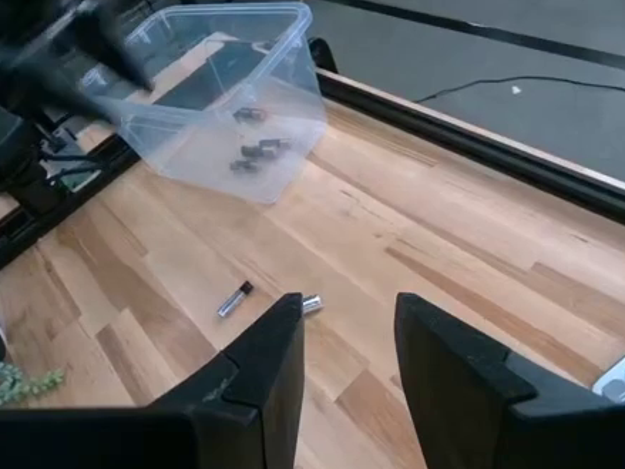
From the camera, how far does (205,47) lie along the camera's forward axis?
61.8 cm

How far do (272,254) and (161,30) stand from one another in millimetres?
343

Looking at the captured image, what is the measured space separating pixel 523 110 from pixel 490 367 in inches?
73.50

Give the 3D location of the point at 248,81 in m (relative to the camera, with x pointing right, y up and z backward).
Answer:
(-0.059, 0.140, -0.423)

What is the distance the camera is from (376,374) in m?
0.379

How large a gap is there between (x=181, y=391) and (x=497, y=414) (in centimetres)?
4.2

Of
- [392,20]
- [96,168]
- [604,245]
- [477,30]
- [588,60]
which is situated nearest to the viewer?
[604,245]

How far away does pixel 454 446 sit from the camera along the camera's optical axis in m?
0.073

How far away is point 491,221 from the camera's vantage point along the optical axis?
0.433m

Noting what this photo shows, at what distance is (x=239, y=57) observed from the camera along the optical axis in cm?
60.3

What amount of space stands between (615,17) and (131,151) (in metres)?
2.059

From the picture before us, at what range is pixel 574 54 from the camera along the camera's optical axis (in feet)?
5.947

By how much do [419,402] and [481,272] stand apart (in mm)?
341

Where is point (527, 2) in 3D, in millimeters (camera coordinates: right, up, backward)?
(992, 1072, -2123)

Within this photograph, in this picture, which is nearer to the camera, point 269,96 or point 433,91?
point 269,96

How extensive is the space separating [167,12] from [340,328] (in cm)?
45.9

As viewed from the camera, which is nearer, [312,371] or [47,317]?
[312,371]

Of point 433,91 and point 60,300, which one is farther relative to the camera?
point 433,91

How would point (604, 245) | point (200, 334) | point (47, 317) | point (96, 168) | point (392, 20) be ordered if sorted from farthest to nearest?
point (392, 20) > point (96, 168) > point (47, 317) > point (200, 334) > point (604, 245)

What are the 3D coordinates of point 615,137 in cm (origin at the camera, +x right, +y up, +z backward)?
(99.5, 31.8, -151.0)

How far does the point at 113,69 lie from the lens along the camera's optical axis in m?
0.381

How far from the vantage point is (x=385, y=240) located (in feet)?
1.498

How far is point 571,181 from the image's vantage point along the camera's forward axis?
0.417 meters
